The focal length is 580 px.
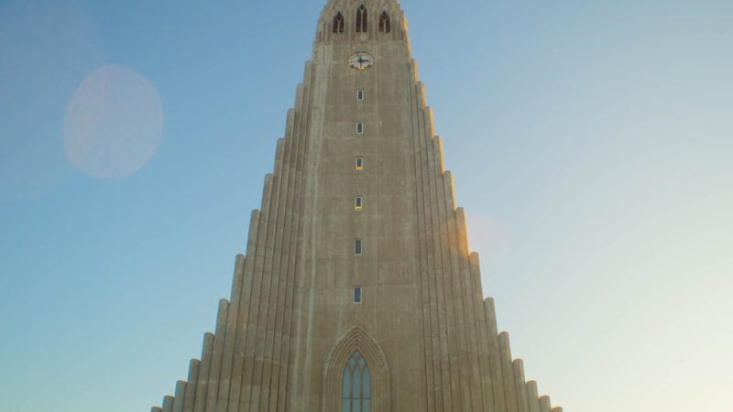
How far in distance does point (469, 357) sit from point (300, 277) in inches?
411

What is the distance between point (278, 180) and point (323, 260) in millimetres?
5949

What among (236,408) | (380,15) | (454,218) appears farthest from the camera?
(380,15)

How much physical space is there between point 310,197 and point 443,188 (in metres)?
8.29

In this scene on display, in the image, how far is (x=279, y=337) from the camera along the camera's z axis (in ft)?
101

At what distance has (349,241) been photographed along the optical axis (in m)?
34.8

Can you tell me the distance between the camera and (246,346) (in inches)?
1171

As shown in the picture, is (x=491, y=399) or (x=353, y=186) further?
(x=353, y=186)

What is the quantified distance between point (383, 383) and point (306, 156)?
617 inches

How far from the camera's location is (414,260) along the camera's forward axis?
111 ft

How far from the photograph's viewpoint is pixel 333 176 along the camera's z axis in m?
37.5

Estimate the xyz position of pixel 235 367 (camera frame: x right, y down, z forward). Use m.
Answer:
(-6.50, 8.05, 29.03)

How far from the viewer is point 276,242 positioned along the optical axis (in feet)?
111

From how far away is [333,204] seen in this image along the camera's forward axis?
36.3m

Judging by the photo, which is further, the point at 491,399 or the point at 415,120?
the point at 415,120

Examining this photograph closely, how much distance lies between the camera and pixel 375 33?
149 feet

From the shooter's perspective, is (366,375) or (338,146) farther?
(338,146)

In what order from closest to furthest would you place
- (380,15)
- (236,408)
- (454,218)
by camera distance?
1. (236,408)
2. (454,218)
3. (380,15)

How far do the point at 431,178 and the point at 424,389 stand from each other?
12.9m

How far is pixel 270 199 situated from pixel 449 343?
531 inches

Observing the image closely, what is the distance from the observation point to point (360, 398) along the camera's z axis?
3005 centimetres

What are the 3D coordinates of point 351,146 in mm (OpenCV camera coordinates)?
(-1007, -3998, 38875)

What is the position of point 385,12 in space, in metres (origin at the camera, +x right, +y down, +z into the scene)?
(1.51, -15.63, 47.06)
